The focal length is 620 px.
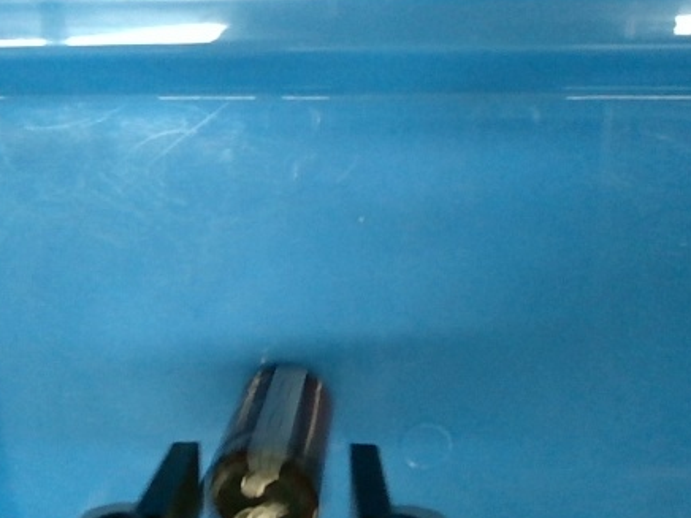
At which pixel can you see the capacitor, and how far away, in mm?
(270,457), 147 mm

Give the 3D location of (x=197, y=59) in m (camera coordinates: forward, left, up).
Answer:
(0.153, 0.037, 0.050)

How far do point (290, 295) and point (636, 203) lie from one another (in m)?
0.10

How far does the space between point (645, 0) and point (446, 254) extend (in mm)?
79

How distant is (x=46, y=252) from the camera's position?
182 mm

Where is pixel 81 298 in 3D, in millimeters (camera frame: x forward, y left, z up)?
(186, 82, -12)

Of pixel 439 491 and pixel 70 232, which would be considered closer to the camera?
pixel 70 232

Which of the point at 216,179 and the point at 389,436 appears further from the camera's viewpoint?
the point at 389,436

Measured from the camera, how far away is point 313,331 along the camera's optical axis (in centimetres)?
18.7

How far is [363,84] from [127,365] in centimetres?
11.3

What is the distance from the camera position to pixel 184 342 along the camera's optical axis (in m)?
0.19

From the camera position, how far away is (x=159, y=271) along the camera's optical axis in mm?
183

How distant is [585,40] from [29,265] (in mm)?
163

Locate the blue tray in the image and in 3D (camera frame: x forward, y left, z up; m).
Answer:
[512, 246], at (0.179, -0.048, 0.004)

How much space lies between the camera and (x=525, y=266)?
0.18 meters

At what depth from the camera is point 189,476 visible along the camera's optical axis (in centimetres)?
14.4

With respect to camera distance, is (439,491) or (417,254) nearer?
(417,254)

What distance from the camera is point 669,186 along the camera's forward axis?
0.17 meters

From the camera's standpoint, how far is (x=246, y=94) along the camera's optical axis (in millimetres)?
168
